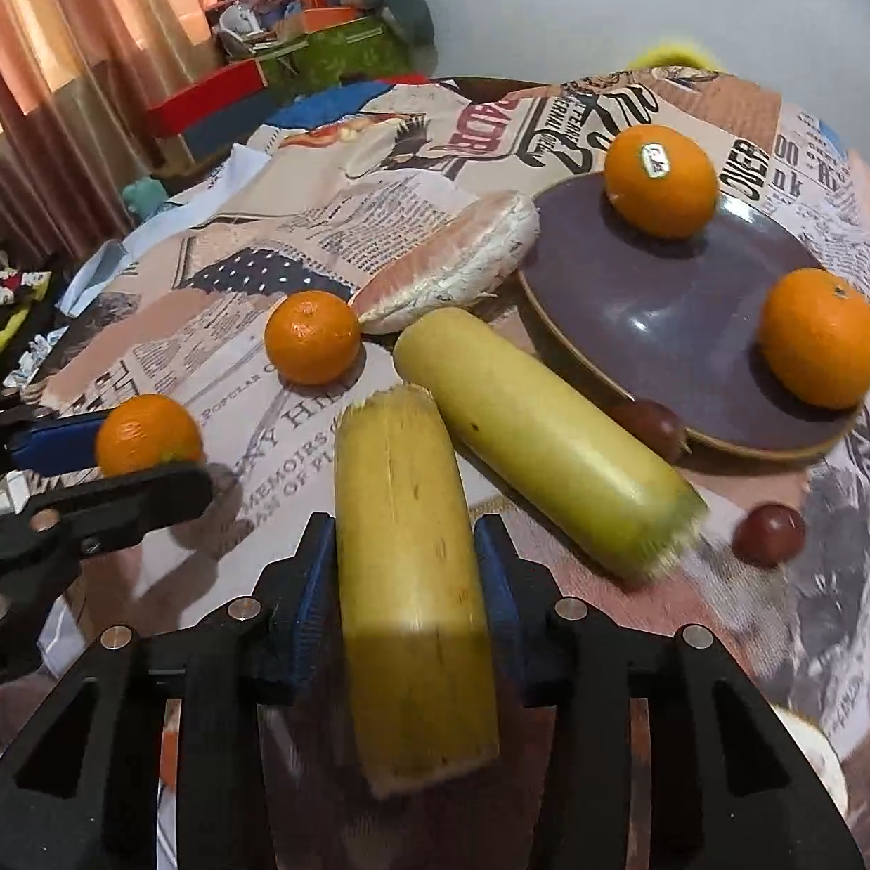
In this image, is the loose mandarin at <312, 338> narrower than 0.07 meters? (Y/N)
Y.
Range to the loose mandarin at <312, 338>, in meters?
Approximately 0.151 meters.
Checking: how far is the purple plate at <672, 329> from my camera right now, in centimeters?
Depth: 15.7 centimeters.
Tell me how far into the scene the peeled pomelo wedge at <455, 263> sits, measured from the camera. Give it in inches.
The depth is 6.1 inches.
